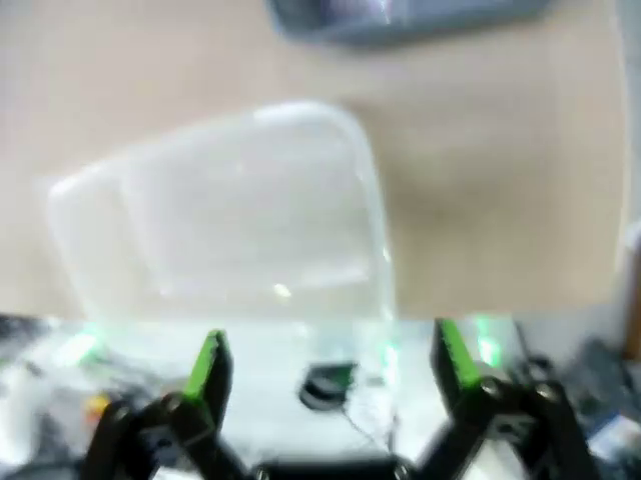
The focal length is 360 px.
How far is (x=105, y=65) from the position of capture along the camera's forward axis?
336 millimetres

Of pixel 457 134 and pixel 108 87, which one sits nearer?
pixel 457 134

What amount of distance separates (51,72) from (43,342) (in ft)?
1.957

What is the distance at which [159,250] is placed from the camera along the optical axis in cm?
41.2

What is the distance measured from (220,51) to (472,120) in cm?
24.4

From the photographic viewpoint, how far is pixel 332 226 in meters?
0.353

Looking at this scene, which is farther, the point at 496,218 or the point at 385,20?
the point at 496,218

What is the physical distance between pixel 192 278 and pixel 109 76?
26.6 centimetres

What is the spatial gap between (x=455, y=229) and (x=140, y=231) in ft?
1.169

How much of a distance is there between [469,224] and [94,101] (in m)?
0.443

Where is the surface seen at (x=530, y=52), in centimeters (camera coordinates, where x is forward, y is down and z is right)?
(25.0, -17.2, 18.4)

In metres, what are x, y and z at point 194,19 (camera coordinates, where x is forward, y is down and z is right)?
(0.301, -0.230, -0.128)

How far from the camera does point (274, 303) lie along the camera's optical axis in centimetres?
40.3

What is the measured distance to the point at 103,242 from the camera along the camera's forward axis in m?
0.430

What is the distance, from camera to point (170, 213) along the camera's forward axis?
388 mm

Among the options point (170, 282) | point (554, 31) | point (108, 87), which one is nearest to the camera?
point (554, 31)

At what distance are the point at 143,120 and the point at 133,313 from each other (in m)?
0.272

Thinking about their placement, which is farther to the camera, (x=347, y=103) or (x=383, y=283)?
(x=383, y=283)

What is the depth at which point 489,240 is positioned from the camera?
32.5 cm

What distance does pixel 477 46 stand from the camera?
0.261 meters

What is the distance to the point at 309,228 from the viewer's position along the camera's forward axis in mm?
359

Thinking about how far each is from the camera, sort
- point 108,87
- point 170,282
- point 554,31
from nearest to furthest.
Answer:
point 554,31, point 108,87, point 170,282

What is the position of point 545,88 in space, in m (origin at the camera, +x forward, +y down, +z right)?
(0.259, -0.142, 0.200)
